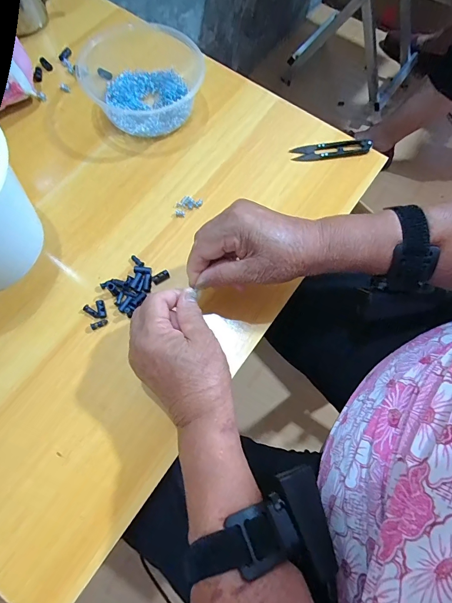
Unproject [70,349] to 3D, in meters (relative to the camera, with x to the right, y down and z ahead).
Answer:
(-0.157, 0.049, 0.351)

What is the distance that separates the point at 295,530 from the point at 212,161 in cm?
38.7

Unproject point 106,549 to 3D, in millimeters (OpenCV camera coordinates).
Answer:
(-101, 211, 288)

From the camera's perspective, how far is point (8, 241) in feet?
1.046

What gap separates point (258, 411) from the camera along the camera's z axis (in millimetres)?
806

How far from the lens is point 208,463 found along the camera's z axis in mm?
239

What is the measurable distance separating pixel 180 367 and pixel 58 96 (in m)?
0.413

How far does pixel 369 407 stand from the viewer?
0.289 metres

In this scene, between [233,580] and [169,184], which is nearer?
[233,580]

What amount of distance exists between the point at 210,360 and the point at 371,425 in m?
0.137

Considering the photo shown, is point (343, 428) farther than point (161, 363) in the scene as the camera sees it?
Yes

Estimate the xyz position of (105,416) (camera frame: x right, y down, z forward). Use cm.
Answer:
(-11.5, 11.0, 32.9)

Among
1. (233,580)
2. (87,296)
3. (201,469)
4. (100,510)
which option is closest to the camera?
(233,580)

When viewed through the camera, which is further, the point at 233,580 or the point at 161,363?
the point at 161,363

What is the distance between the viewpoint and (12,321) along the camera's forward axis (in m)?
0.362

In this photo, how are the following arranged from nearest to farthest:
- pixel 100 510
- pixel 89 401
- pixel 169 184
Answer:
pixel 100 510 < pixel 89 401 < pixel 169 184

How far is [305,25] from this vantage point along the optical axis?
1248 mm

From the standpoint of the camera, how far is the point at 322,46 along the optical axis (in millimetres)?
1024

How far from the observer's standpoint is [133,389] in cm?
33.9

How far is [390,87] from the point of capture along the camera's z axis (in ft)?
3.721

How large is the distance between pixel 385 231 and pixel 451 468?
18.2 centimetres

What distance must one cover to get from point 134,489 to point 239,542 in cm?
13.5

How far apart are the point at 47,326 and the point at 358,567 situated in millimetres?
346
